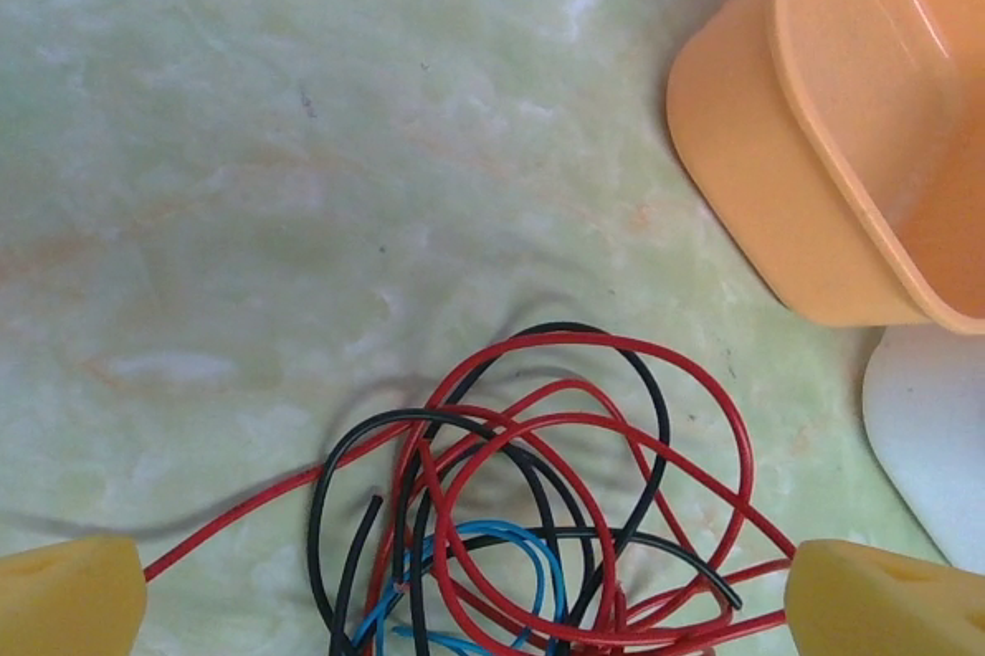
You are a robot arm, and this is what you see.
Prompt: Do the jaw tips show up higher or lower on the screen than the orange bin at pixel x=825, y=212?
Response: lower

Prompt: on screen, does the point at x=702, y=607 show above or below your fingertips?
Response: below

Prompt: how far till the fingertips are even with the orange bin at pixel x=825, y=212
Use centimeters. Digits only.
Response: 14.8

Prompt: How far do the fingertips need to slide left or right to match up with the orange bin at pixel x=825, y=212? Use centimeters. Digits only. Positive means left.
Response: -12.3

